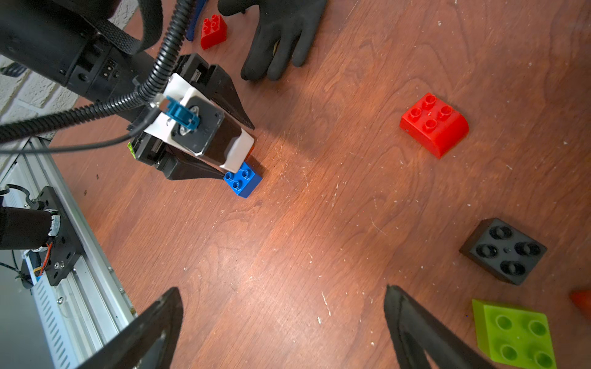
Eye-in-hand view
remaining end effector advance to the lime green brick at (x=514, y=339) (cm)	1.6
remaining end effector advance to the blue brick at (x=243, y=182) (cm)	15.0
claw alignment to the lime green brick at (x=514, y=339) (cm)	14.7 to the right and 5.7 down
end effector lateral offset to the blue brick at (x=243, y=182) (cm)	5.0 to the left
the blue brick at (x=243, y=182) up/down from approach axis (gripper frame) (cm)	2.0 down
